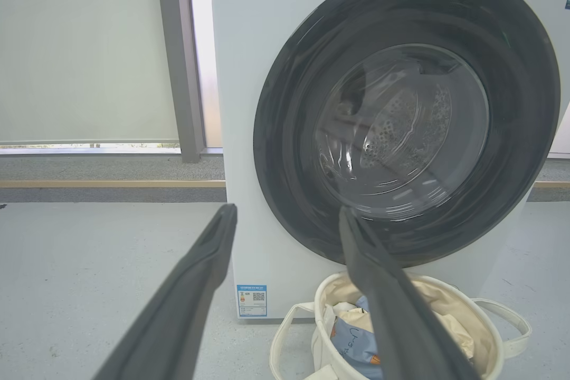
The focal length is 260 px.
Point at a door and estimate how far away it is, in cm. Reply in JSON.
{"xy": [406, 131], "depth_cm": 45.9}
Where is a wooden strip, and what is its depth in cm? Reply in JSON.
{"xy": [89, 183], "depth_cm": 119.8}
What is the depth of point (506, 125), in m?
0.401
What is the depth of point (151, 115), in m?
1.233
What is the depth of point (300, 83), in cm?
36.4
